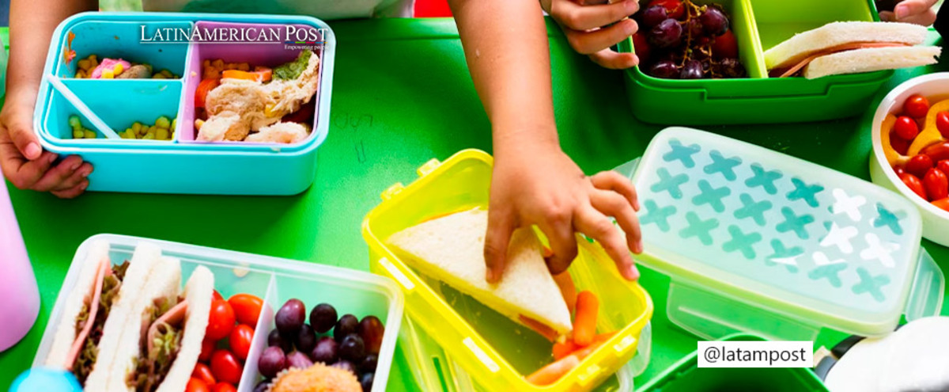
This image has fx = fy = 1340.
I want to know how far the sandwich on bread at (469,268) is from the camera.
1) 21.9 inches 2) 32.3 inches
2) 32.3 inches
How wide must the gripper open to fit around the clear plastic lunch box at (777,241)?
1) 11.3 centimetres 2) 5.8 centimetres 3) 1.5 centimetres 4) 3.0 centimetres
1) 11.3 centimetres
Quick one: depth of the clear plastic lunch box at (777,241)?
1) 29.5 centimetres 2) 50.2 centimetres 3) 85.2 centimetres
3) 85.2 centimetres
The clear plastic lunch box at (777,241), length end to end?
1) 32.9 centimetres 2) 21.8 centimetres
2) 21.8 centimetres
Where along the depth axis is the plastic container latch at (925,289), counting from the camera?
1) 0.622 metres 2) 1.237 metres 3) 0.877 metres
3) 0.877 metres
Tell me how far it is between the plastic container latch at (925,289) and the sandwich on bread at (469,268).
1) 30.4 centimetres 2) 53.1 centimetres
1) 30.4 centimetres
